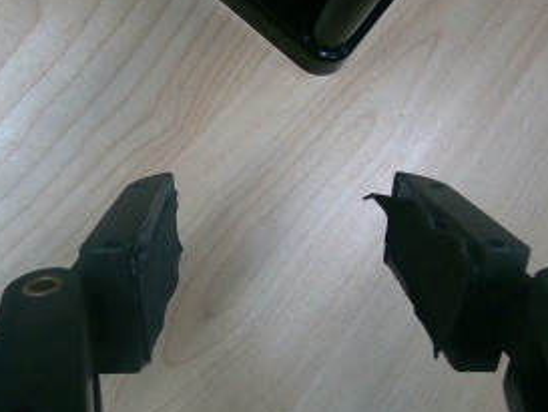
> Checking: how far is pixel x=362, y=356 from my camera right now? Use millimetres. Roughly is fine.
171 mm
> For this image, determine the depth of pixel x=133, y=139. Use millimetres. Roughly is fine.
161 mm
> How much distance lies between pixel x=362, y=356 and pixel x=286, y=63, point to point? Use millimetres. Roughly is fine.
121 mm
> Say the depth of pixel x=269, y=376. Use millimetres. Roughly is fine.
163 mm
